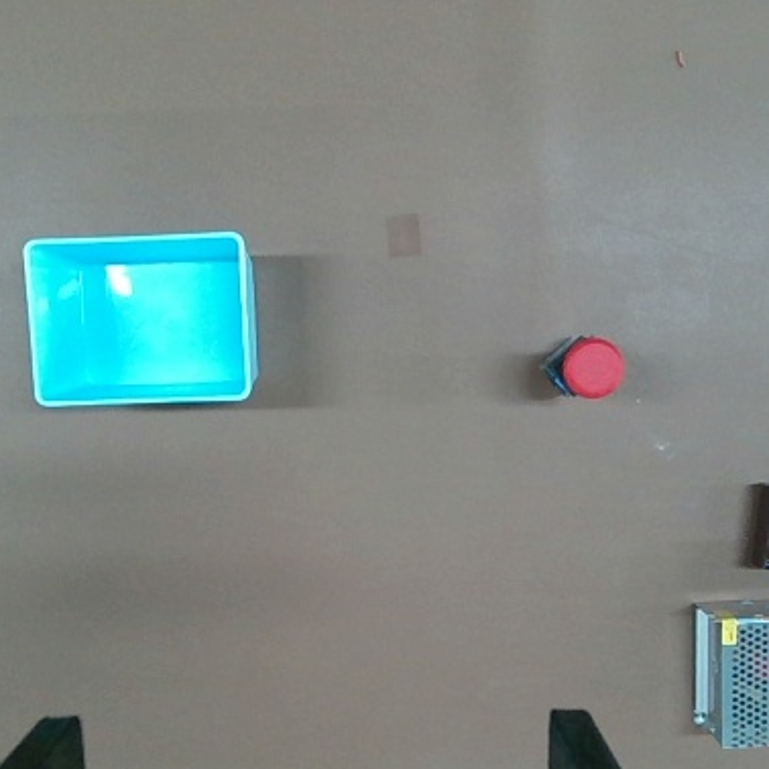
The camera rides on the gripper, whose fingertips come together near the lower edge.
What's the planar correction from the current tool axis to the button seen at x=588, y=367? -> 14.9cm right and 7.5cm up
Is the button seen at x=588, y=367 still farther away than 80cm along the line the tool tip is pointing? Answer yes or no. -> No
